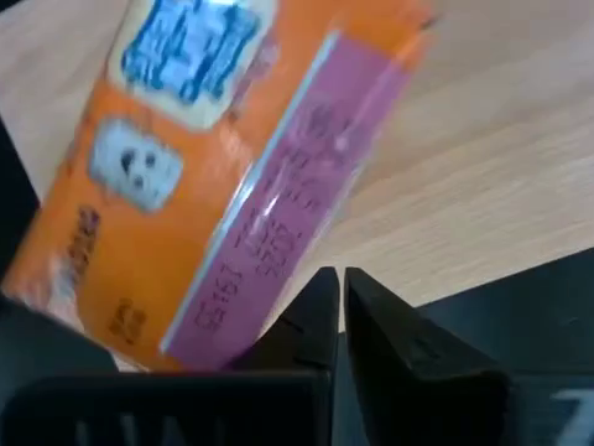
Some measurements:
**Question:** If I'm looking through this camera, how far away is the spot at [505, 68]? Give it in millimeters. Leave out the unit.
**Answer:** 162

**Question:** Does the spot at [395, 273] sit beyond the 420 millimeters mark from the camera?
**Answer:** No

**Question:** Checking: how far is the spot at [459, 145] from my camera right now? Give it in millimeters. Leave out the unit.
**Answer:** 169

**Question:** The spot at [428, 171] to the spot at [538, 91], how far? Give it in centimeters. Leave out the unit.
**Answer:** 5.4

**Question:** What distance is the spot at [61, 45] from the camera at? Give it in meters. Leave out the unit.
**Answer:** 0.187

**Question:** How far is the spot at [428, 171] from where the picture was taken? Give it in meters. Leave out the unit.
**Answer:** 0.173

